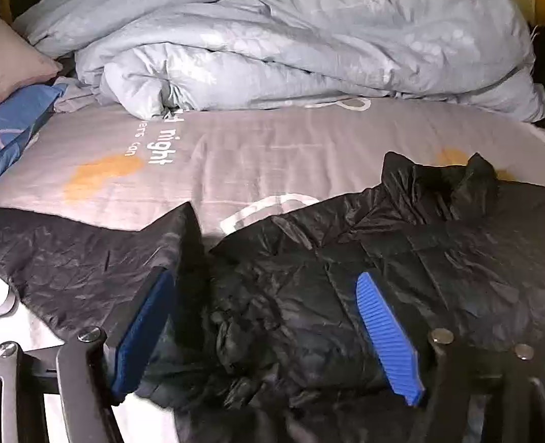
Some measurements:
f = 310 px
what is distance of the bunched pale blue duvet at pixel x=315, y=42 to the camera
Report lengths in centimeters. It's 50.9 centimeters away.
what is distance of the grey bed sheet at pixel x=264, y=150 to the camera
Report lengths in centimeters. It's 48.2 centimeters away.
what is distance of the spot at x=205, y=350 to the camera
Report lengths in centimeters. It's 22.1 centimeters away.
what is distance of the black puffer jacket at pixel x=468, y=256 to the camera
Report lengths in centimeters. It's 28.4 centimeters away.
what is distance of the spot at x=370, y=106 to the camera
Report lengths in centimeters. It's 56.2 centimeters away.
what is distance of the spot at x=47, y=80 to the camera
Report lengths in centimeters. It's 58.1 centimeters away.
